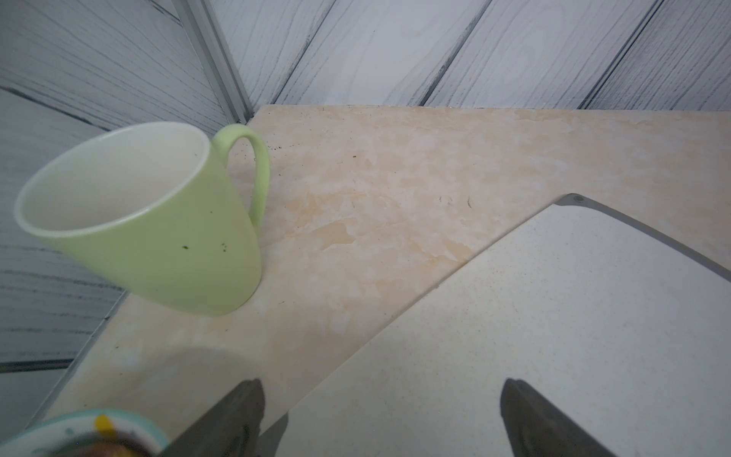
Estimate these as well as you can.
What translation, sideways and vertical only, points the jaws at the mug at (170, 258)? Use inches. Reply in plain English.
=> Jog 3.6 inches left and 1.0 inches up.
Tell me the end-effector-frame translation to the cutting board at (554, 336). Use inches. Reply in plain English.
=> Measured from the fingertips in the gripper's own frame, the cutting board at (554, 336) lies 4.7 inches right, 1.6 inches down and 2.2 inches forward.
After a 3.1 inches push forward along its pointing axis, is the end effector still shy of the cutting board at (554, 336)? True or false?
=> false
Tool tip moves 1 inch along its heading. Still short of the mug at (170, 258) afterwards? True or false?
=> true
